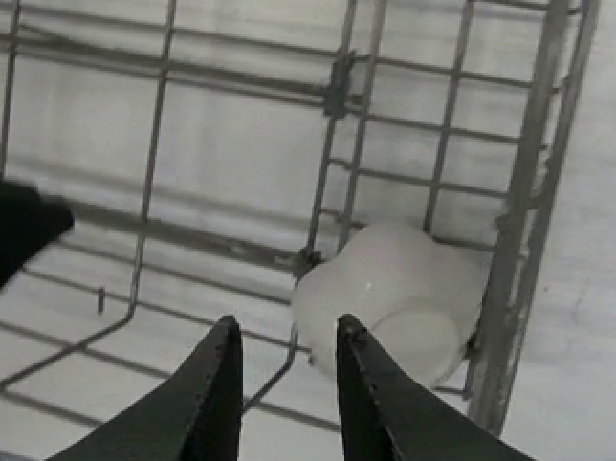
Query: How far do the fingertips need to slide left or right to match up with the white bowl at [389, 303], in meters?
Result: right 0.044 m
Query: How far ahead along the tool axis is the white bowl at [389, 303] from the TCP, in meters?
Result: approx. 0.118 m
